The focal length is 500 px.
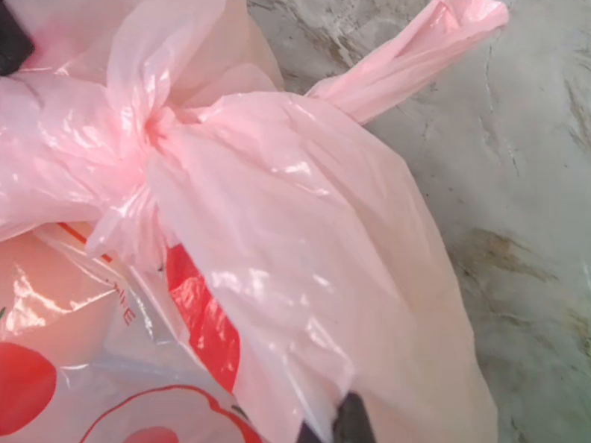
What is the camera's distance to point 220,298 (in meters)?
0.111

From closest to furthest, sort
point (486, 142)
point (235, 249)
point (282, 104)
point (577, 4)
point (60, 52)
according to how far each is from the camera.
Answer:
point (235, 249) → point (282, 104) → point (60, 52) → point (486, 142) → point (577, 4)

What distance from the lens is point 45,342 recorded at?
0.629ft

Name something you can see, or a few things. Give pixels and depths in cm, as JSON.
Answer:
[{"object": "small twisted knot", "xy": [158, 125], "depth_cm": 14.5}, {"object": "fruit", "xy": [52, 284], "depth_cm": 18.7}]

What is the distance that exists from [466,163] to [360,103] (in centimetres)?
17.5

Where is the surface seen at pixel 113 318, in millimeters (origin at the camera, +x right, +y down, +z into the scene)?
(-64, 31, 194)

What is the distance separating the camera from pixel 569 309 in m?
0.293

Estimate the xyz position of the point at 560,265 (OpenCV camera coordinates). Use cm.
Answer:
(16.2, 2.3, 30.1)

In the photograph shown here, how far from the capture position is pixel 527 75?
34.6 cm

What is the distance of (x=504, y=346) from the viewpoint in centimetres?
28.2

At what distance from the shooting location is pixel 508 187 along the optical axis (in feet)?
1.031

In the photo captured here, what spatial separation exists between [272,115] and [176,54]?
0.038 m

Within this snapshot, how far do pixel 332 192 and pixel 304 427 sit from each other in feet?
0.164

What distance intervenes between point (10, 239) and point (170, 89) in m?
0.079

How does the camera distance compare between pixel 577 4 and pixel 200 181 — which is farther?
pixel 577 4

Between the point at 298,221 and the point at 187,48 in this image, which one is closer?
the point at 298,221

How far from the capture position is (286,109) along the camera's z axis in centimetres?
13.5

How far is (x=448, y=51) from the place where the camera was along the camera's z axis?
0.557ft
